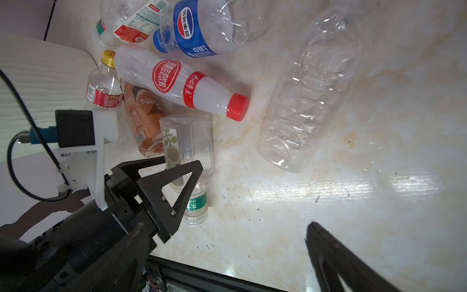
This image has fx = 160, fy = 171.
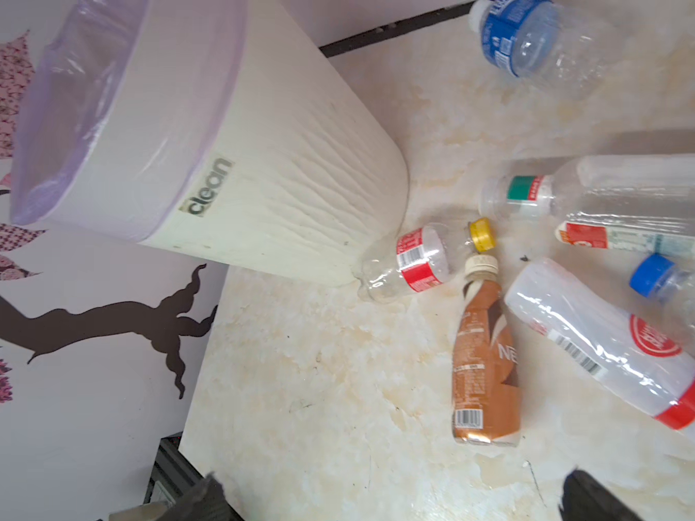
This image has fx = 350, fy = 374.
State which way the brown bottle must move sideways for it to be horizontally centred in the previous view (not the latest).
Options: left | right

right

